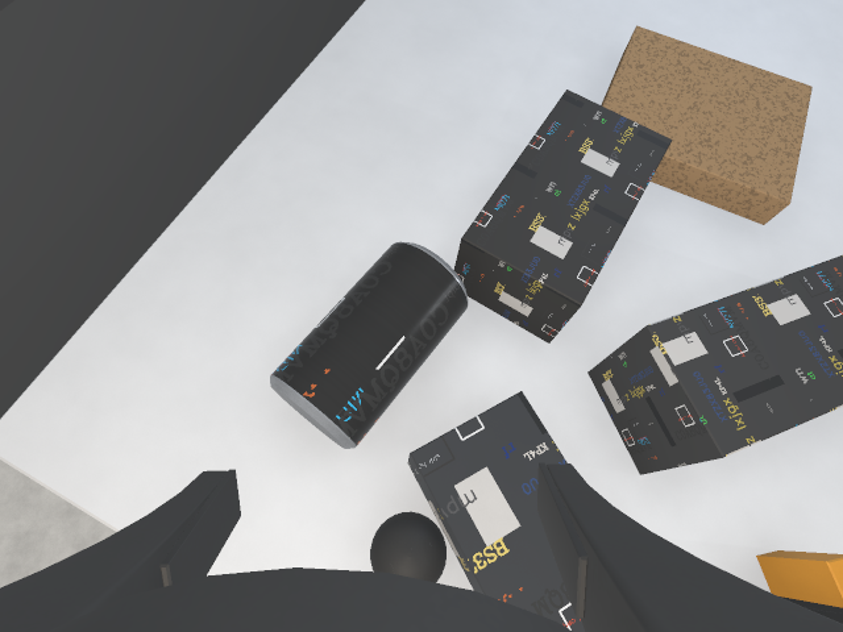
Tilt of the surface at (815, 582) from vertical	0°
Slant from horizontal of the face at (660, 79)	0°
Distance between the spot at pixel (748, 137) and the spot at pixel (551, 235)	22.4 cm
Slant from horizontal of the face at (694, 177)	90°
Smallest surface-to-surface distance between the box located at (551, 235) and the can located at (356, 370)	1.6 cm
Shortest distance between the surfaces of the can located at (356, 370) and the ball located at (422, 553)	4.4 cm
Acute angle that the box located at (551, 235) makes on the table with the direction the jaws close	57°
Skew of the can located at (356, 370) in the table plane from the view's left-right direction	53°
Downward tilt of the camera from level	67°
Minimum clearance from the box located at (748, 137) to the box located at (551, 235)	1.7 cm
